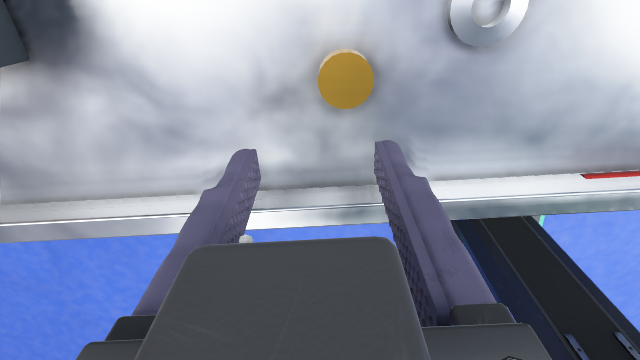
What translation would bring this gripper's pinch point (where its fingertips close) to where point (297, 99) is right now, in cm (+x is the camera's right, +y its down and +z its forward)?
(-1.1, -3.4, 2.0)

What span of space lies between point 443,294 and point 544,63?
0.517ft

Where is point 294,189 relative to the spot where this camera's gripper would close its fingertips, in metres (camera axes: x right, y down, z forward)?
(-0.014, 0.015, 0.045)

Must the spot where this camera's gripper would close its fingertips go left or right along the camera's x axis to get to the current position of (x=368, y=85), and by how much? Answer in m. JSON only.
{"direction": "right", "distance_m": 0.026}

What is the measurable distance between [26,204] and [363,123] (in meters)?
0.218

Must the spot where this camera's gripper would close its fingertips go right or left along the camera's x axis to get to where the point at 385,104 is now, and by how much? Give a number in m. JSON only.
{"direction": "right", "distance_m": 0.038}

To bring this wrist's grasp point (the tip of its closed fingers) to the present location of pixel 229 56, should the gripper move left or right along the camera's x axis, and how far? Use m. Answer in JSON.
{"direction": "left", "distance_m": 0.045}

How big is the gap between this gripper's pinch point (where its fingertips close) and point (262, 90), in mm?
52

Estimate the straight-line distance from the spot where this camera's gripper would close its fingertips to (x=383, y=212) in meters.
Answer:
0.055

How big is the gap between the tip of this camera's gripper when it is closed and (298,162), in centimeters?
4.0

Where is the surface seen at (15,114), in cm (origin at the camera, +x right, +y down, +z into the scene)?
(-17.1, -3.7, 19.3)

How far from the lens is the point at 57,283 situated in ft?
4.732

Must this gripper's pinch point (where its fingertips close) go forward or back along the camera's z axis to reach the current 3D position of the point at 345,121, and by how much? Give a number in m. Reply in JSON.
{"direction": "forward", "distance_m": 0.026}

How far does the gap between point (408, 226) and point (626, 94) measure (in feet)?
0.565

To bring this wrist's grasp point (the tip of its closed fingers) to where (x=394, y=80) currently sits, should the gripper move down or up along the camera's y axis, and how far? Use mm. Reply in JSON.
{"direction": "up", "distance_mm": 43}

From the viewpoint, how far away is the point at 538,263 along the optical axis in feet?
2.264

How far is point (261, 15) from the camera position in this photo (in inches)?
6.63

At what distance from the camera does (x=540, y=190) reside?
19.4 cm

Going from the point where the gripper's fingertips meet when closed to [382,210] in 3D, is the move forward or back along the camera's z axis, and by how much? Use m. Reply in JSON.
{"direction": "forward", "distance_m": 0.027}

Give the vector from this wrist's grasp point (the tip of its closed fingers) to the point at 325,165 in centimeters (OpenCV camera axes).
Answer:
(0.5, 0.1, 3.9)
